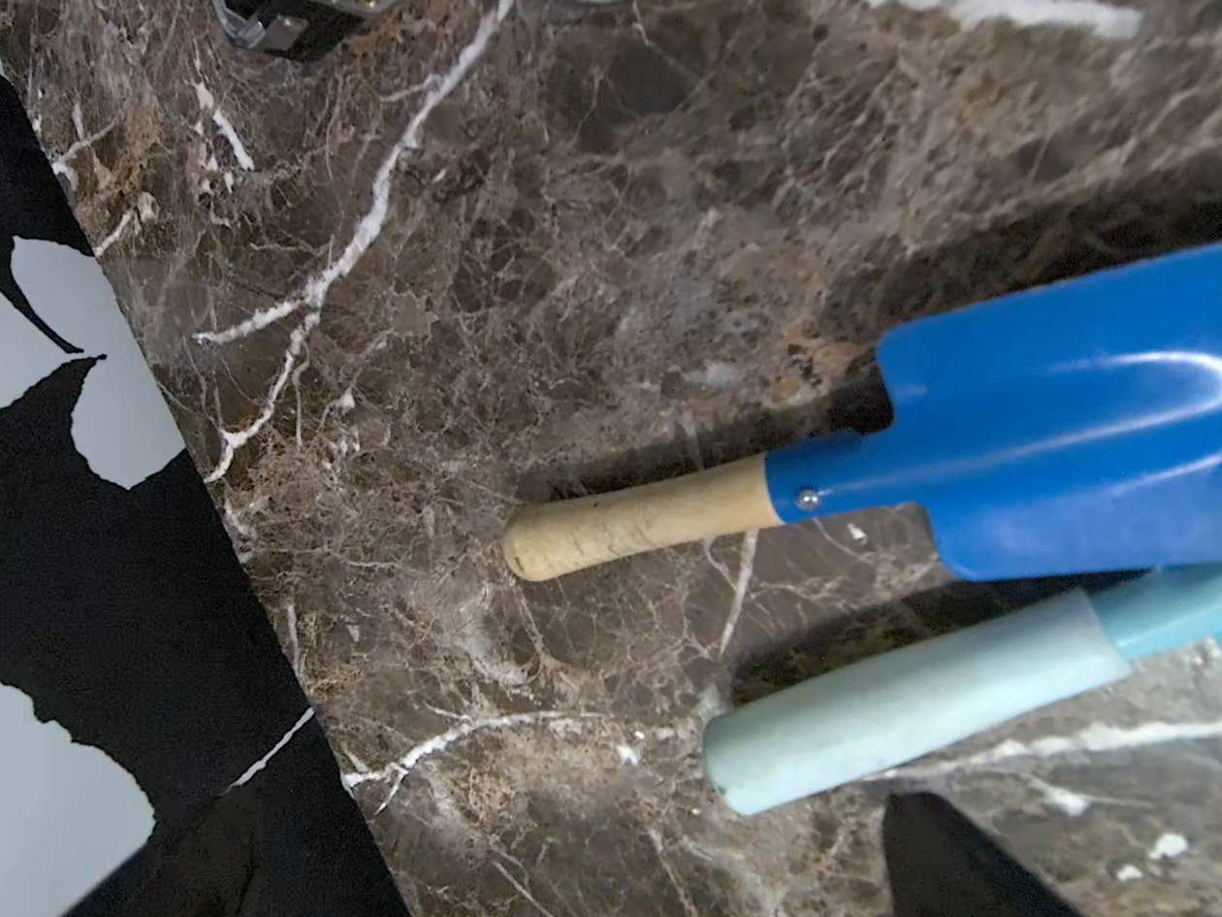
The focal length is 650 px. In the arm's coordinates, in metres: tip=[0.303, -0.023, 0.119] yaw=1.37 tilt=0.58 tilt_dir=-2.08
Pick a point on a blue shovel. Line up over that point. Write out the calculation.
Blue shovel: at (1161, 412)
Spot straight below the gripper: (767, 540)
Offset right in the picture: about 0.071 m
Offset up in the picture: about 0.047 m
Picture right, in the arm's axes = (cos(yaw), sin(yaw)) = (cos(1.37), sin(1.37)) = (0.199, 0.980)
Picture up, in the arm's axes = (-sin(yaw), cos(yaw)) = (-0.980, 0.199)
Move = offset right * picture right + offset up * picture up = 0.071 * (0.199, 0.980) + 0.047 * (-0.980, 0.199) = (-0.032, 0.079) m
Goal = tip + move = (0.303, -0.023) + (-0.032, 0.079) = (0.271, 0.056) m
Length of the move = sqrt((-0.032)^2 + 0.079^2) = 0.085 m
Lined up already (within 0.02 m)? 0.085 >= 0.02, so no
